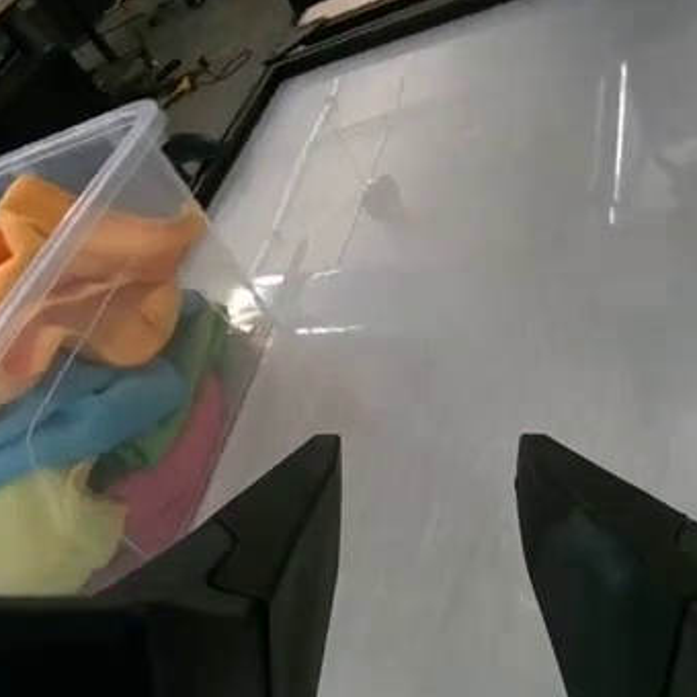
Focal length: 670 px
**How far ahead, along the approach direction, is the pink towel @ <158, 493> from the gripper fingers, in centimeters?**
19.6

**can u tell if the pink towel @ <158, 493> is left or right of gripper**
left

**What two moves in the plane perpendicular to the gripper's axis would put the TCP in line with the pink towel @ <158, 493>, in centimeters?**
12.1 left, 12.7 down

